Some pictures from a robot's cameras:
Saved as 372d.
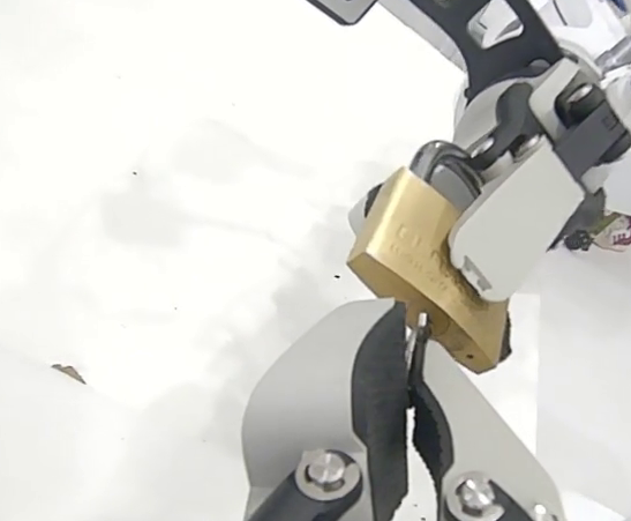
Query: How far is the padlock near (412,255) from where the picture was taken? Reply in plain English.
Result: About 0.128 m from the camera.
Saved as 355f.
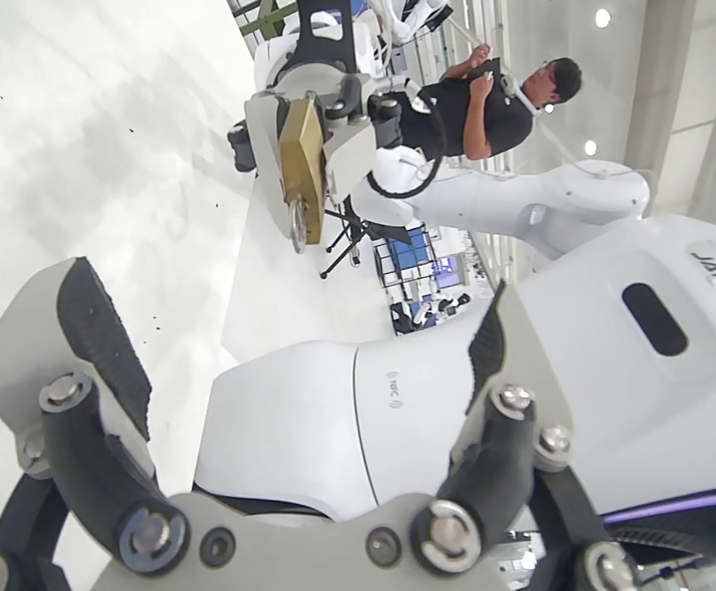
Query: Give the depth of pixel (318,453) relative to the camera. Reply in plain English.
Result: Depth: 0.381 m.
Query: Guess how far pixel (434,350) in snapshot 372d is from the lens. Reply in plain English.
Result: Somewhere near 0.122 m.
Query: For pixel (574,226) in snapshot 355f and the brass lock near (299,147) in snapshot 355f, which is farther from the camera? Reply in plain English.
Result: The more distant is pixel (574,226) in snapshot 355f.
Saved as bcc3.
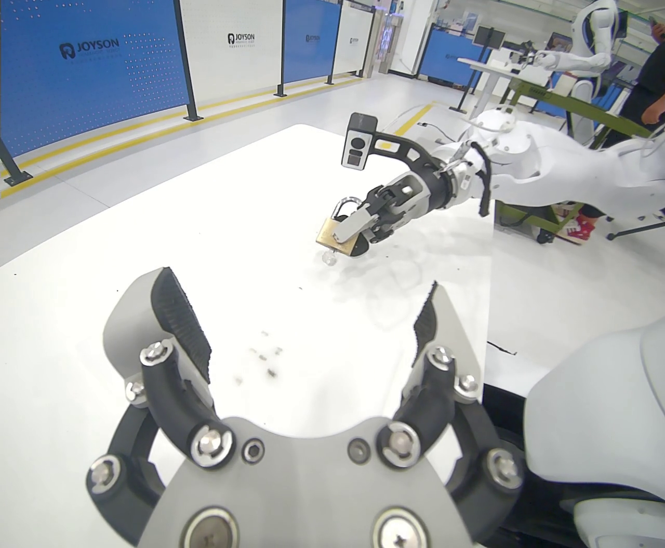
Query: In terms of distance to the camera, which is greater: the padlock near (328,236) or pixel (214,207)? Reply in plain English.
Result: Pixel (214,207) is the farther one.
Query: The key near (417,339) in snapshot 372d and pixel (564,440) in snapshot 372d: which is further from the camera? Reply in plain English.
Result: Pixel (564,440) in snapshot 372d.
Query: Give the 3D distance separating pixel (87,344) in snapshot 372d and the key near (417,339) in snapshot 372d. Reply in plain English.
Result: The distance is about 0.164 m.
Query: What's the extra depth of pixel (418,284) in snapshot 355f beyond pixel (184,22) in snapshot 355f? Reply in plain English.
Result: Around 5.180 m, I think.
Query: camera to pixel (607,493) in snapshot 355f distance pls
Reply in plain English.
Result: Around 0.319 m.
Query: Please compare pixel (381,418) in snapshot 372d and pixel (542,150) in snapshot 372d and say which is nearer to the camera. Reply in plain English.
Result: It looks like pixel (381,418) in snapshot 372d is nearer.
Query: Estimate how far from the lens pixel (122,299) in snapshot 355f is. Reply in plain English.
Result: 0.226 m, roughly.
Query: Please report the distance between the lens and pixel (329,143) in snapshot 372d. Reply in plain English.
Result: About 0.431 m.
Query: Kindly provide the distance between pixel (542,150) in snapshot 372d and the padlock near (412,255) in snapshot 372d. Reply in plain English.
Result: They're about 0.050 m apart.
